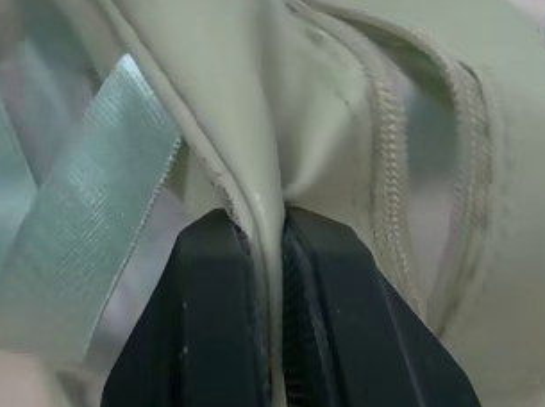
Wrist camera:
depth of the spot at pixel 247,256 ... 8 centimetres
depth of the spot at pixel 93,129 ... 11 centimetres
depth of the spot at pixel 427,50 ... 11 centimetres
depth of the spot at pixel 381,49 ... 12 centimetres
